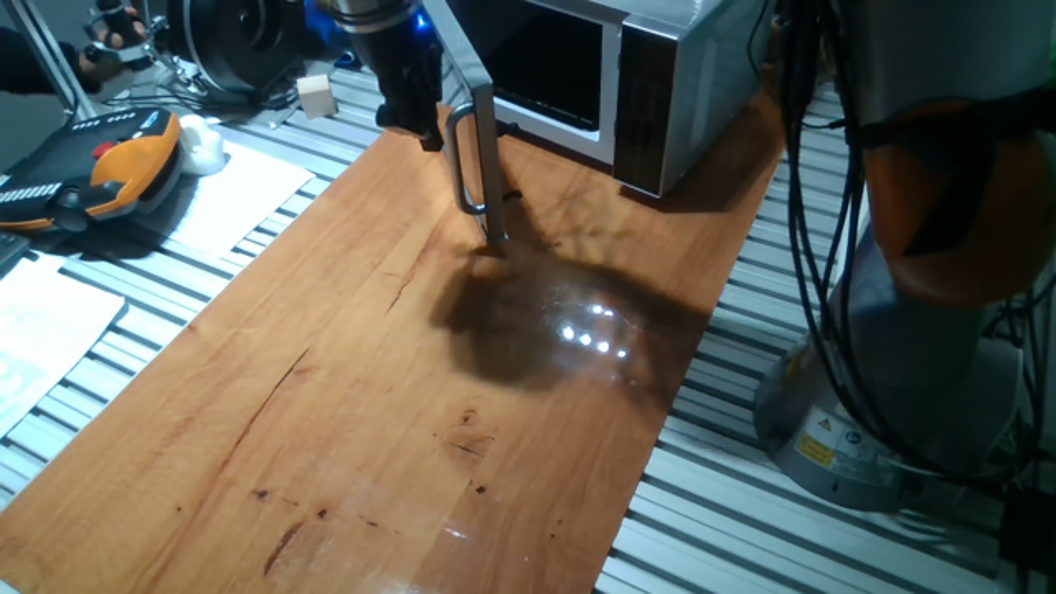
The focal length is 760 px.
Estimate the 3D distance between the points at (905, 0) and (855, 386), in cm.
35.5
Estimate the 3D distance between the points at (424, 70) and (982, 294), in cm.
53.7
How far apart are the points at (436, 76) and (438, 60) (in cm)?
1.7
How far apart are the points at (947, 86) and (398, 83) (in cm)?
47.8
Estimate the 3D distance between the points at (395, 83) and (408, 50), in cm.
3.7
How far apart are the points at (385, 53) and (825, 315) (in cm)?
47.7
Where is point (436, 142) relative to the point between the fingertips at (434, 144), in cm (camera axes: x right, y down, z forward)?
0.4, 0.2, -1.9
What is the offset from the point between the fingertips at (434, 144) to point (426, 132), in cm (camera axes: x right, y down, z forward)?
-0.5, -0.5, -3.5
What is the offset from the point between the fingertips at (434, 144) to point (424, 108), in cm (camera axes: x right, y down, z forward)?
-0.2, -2.4, -6.6
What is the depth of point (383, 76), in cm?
73.0
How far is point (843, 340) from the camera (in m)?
0.684
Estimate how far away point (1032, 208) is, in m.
0.468
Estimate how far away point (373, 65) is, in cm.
72.3
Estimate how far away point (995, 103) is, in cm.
45.2
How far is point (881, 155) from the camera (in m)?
0.499
